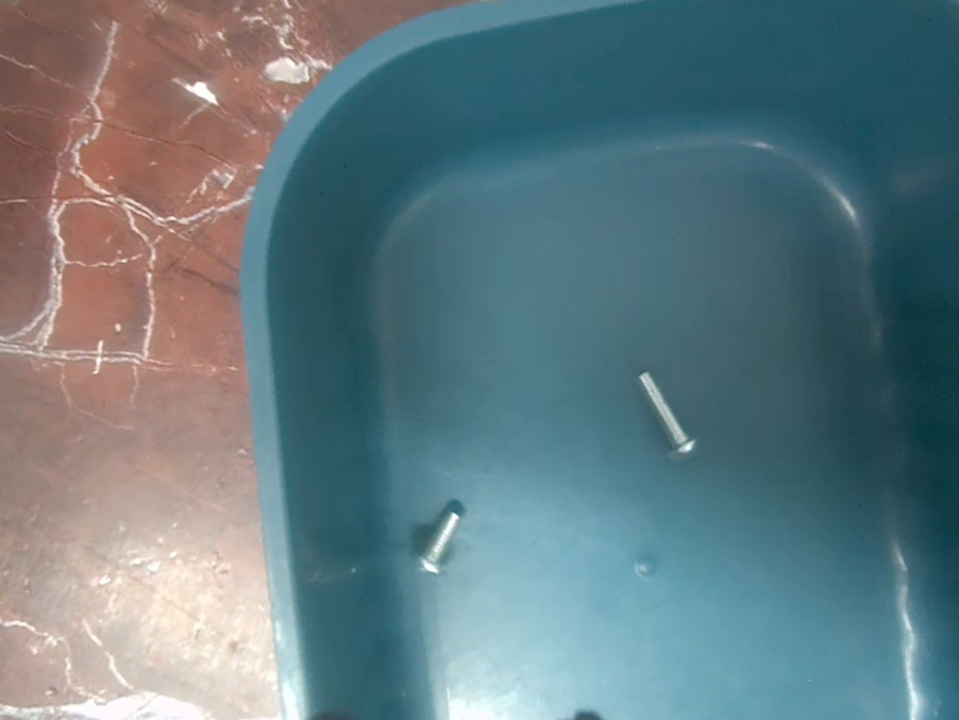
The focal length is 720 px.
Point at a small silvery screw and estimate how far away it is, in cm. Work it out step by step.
Pixel: (675, 436)
Opposite edges: (638, 379), (687, 454)
Size in pixels = √((687 − 638)² + (454 − 379)²) = 90 px
Actual size ≈ 2.3 cm
Depth = focal length × actual size ÷ size in pixels = 720 × 2.3 ÷ 90 = 18.4 cm
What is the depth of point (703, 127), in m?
0.19
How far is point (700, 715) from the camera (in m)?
0.20
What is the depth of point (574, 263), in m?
0.20
